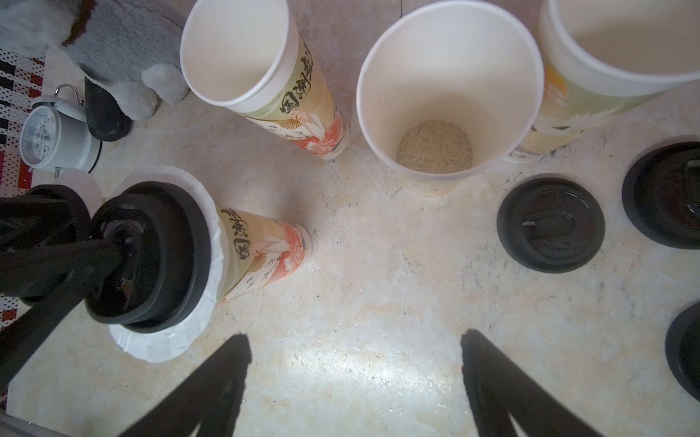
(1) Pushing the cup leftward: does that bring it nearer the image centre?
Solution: no
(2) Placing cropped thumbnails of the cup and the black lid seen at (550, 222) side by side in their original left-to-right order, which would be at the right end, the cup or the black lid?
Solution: the black lid
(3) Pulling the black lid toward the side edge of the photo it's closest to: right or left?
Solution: right
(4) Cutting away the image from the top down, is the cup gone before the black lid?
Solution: yes
